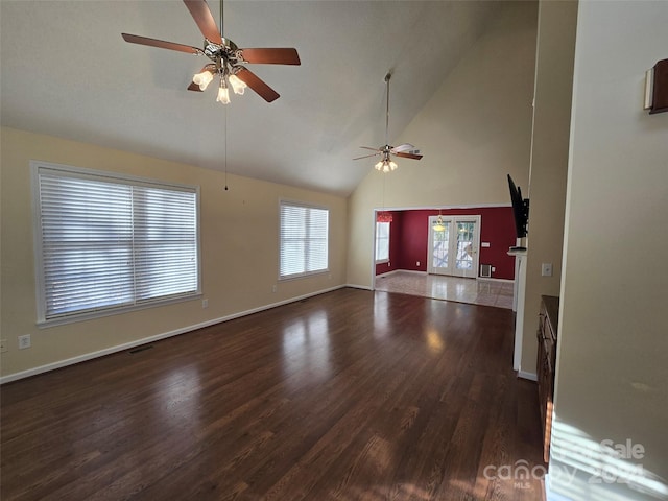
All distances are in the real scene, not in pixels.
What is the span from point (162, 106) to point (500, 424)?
4499mm

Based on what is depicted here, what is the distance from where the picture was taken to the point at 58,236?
3014mm

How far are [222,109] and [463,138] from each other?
4.60m

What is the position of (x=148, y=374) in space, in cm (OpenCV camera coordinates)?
(-195, 130, 297)

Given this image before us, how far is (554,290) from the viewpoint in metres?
2.79

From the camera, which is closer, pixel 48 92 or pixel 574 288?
pixel 574 288

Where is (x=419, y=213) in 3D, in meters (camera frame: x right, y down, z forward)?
(3.15, -1.37, 10.42)

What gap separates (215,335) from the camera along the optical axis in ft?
13.5

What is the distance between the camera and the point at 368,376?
116 inches

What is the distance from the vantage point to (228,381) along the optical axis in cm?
281

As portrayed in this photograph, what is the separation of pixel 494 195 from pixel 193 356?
5.82m

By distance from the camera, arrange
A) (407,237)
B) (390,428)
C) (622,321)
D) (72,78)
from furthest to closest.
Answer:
(407,237) > (72,78) > (390,428) > (622,321)

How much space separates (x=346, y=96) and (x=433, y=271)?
7.60 m

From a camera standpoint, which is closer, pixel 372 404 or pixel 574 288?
pixel 574 288

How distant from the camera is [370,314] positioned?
525 cm

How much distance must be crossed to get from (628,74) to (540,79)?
1915 mm

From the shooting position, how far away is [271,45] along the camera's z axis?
3.12 meters

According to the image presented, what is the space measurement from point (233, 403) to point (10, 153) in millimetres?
3183

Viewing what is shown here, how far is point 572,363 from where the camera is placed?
141 cm

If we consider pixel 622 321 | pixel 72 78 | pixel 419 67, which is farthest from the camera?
pixel 419 67

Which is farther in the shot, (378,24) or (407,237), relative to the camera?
(407,237)

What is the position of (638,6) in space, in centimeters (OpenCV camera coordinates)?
(130, -104, 120)

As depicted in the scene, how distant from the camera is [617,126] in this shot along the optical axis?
49.8 inches
